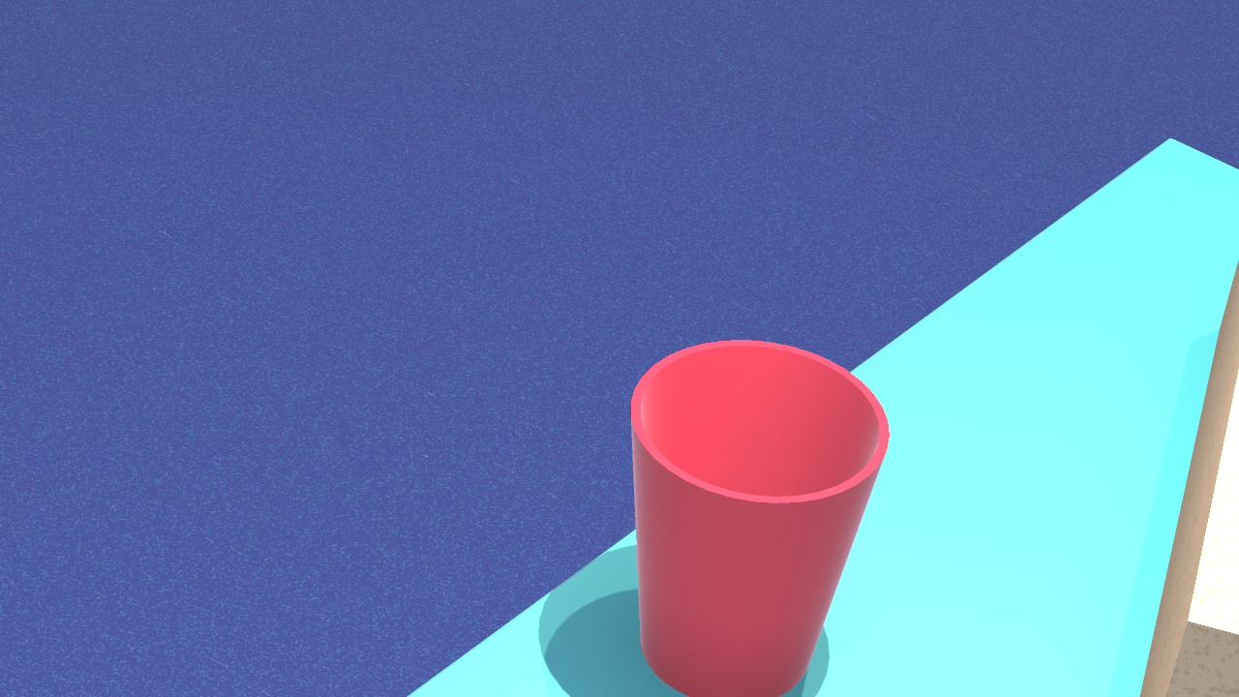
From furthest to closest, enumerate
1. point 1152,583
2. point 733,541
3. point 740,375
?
point 1152,583 > point 740,375 > point 733,541

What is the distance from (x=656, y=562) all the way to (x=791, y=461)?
6.6 cm

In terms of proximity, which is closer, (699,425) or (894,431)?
(699,425)

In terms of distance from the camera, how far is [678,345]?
102.33 inches

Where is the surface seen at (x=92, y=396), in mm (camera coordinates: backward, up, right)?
(-2460, -43, -471)

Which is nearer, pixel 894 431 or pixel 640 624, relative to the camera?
pixel 640 624

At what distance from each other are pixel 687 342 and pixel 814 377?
1724mm

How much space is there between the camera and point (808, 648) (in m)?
0.885

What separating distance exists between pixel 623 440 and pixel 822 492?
165.3 centimetres

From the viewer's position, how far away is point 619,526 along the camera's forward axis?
2.382 metres

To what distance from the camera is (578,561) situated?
7.677ft

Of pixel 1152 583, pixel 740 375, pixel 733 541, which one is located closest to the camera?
pixel 733 541

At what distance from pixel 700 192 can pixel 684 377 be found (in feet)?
6.371

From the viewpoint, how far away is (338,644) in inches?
87.93

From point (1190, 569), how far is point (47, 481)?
173.6cm

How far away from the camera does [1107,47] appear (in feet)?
10.245

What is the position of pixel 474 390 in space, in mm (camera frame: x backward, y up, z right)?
(-2516, -38, -132)

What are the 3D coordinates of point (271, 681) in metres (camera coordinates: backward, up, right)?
(-2.193, -0.265, -0.277)

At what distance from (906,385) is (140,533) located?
1392 millimetres

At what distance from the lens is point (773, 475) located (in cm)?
90.3

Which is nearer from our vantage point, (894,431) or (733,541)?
(733,541)

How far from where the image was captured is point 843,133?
2.927m

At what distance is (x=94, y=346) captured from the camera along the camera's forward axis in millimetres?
2518
